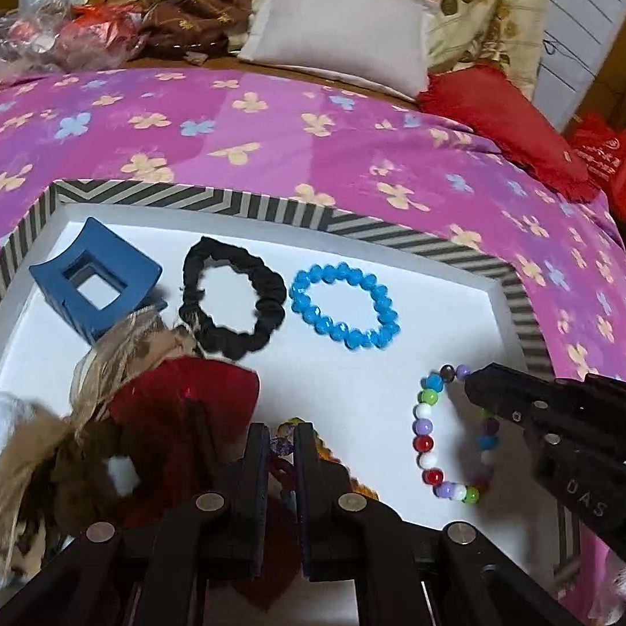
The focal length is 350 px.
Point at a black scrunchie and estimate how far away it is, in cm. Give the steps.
Location: (232, 344)
Opposite edges: (183, 286), (282, 319)
Size in the image = √((282 - 183)² + (319 - 286)²) = 104 px
Real size ≈ 5.6 cm
Distance = focal length × real size / size in the image = 350 × 5.6 / 104 = 18.8 cm
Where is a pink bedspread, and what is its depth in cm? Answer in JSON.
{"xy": [363, 170], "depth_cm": 29.8}
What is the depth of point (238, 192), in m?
0.19
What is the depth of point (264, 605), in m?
0.11
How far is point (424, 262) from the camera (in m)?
0.23
